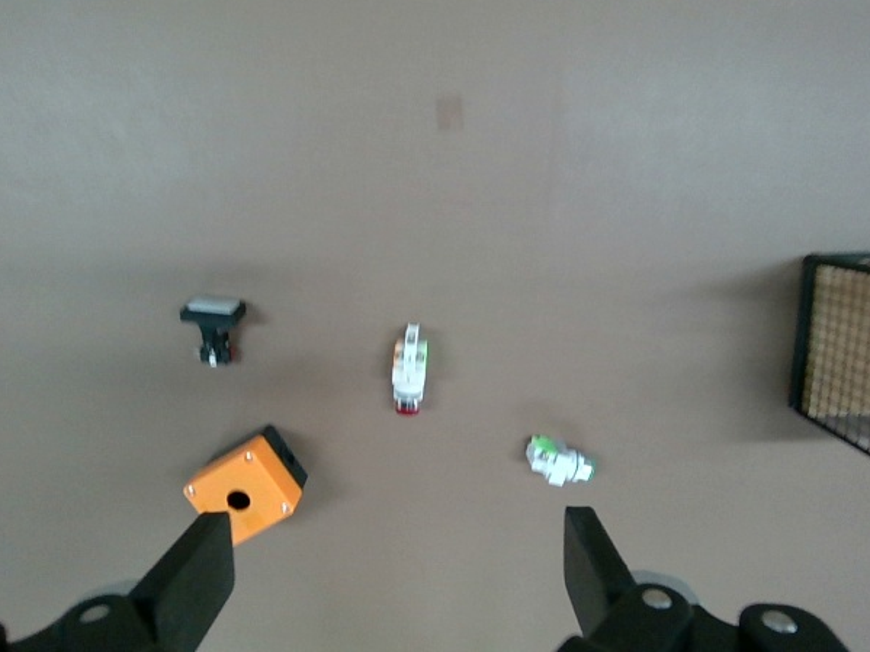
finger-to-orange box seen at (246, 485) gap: 0.392 meters
